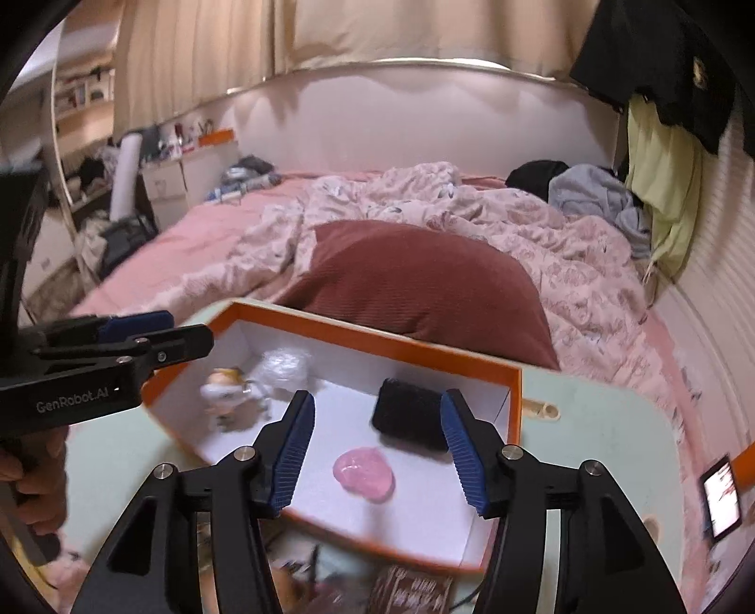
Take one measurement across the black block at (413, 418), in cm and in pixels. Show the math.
True size: about 4.0 cm
Endpoints: (406, 442), (423, 387)
Apparent size = sqrt((423 - 406)^2 + (442 - 387)^2) = 58 px
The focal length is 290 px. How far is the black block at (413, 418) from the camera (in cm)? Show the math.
Depth = focal length * true size / apparent size = 290 * 4.0 / 58 = 20.0 cm
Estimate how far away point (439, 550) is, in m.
0.136
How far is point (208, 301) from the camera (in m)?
0.441
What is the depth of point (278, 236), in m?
0.616
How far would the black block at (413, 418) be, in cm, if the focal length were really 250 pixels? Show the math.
Depth = focal length * true size / apparent size = 250 * 4.0 / 58 = 17.2 cm
